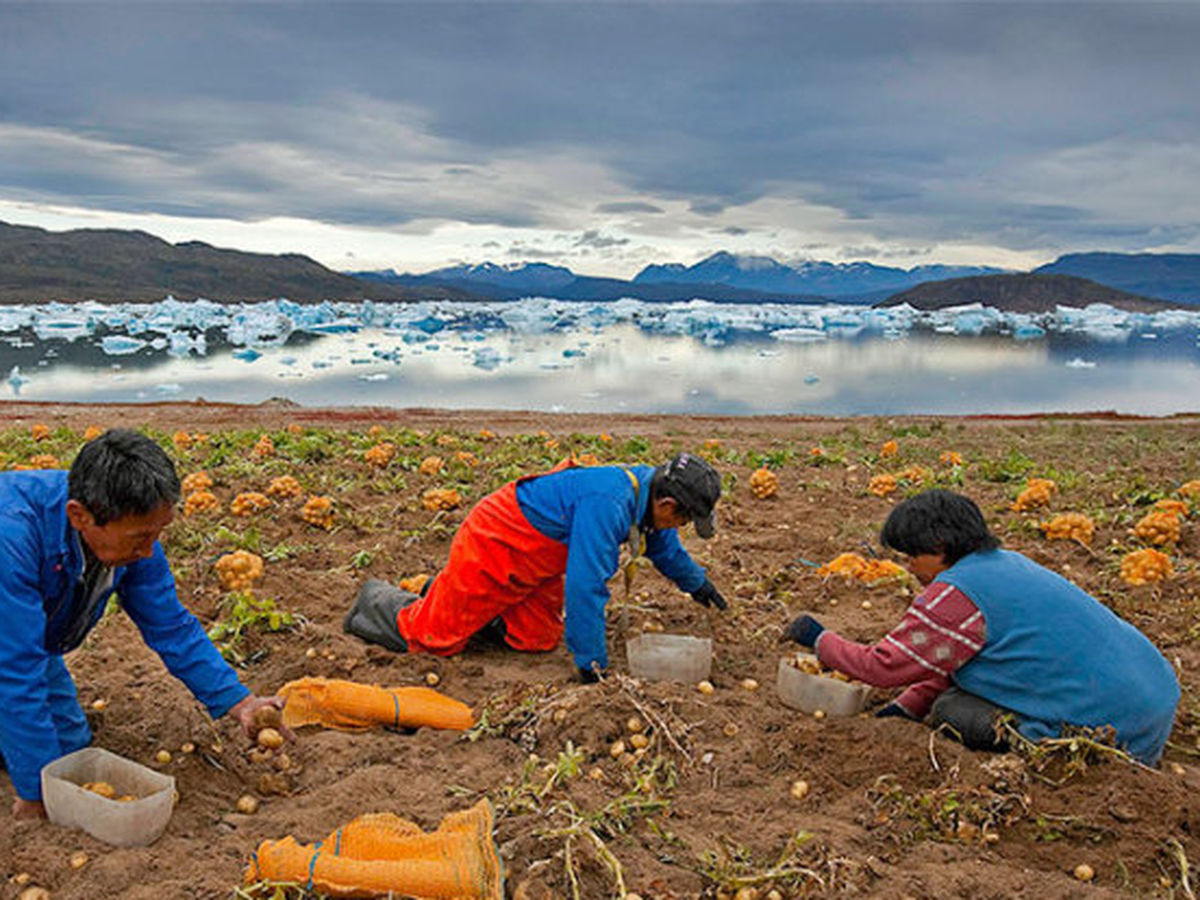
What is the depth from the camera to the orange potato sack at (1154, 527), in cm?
688.7
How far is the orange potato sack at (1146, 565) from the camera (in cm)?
613.7
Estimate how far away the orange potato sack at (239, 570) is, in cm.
645.7
